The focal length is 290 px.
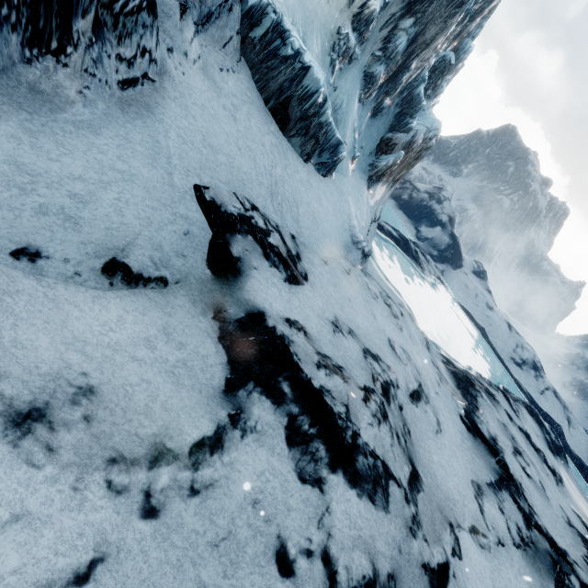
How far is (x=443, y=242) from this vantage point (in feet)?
124

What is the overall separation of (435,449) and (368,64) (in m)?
12.1

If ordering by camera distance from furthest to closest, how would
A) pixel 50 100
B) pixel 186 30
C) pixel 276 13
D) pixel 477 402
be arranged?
pixel 477 402, pixel 276 13, pixel 186 30, pixel 50 100

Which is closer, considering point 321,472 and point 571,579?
point 321,472

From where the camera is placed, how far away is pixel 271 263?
5.18 metres

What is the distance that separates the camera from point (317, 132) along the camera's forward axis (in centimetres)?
773

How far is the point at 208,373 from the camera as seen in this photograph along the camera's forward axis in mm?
3281

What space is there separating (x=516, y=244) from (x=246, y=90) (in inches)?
3646

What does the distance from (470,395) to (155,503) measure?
11392mm

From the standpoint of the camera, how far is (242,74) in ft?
21.0

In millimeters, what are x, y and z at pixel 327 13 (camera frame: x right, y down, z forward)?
(962, -8048, 8430)

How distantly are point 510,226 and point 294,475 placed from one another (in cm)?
9315

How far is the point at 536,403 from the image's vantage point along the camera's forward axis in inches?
1080

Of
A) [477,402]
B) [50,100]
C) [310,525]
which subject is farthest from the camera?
[477,402]

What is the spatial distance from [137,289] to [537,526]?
34.3ft

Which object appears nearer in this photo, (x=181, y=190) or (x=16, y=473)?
(x=16, y=473)

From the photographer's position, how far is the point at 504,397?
54.1 feet

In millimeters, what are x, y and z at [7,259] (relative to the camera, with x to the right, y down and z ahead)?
(-2479, -298, 2547)

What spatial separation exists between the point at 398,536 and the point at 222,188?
18.6 feet

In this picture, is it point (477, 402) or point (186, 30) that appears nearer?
point (186, 30)

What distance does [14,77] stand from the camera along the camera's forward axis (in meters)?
3.01

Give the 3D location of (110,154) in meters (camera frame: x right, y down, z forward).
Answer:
(-2.21, -1.68, 3.54)

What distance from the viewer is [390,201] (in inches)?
1554
